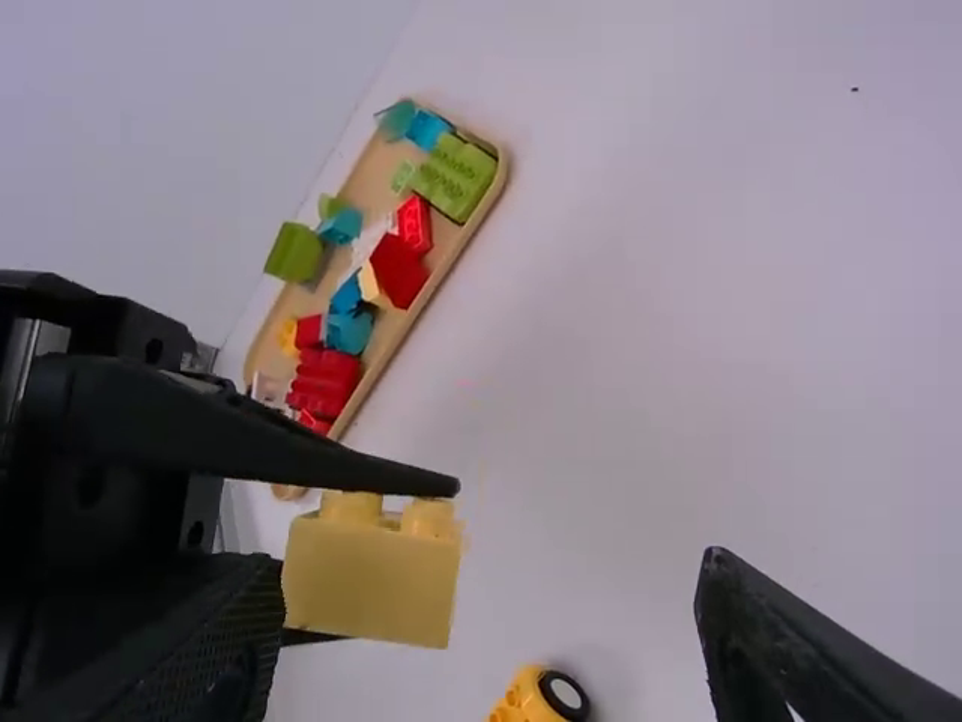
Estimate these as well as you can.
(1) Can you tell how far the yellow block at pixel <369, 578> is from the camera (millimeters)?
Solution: 112 millimeters, roughly.
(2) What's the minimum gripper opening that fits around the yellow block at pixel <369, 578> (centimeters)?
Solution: Around 3.3 centimeters across.
